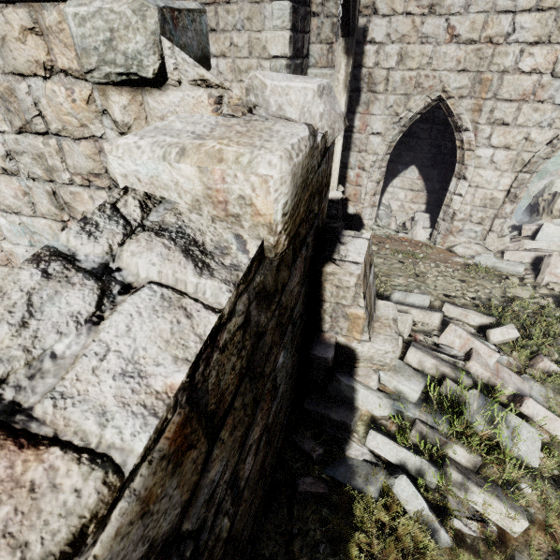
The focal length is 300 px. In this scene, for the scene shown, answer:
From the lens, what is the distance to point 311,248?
2.64m

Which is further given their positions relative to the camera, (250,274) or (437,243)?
(437,243)

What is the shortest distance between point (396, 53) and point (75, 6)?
587cm

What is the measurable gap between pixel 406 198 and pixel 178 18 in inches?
383

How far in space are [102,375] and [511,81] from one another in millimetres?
7542

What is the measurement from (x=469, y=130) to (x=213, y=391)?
282 inches

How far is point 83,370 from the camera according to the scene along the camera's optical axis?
765mm

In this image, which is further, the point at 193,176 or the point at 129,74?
the point at 129,74

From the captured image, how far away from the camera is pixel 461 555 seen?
102 inches

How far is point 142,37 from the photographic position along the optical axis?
2.01m

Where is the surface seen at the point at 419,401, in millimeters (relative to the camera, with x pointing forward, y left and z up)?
(3406, -1564, -1360)

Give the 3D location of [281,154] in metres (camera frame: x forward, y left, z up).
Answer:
(1.12, -0.01, 0.47)

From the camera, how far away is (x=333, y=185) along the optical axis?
21.4 feet

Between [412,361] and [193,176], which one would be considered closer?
[193,176]

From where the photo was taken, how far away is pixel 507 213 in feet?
21.5

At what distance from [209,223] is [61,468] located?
0.88 metres

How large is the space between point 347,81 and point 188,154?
17.7 ft

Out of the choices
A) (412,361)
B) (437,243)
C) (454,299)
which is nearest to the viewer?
(412,361)

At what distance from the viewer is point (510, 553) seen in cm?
255

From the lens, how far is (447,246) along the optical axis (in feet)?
24.5

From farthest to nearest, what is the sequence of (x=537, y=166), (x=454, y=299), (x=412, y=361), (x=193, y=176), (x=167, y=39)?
(x=537, y=166) > (x=454, y=299) > (x=412, y=361) > (x=167, y=39) > (x=193, y=176)

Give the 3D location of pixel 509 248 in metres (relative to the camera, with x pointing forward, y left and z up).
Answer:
(6.76, -5.17, 0.71)

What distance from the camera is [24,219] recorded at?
3616mm
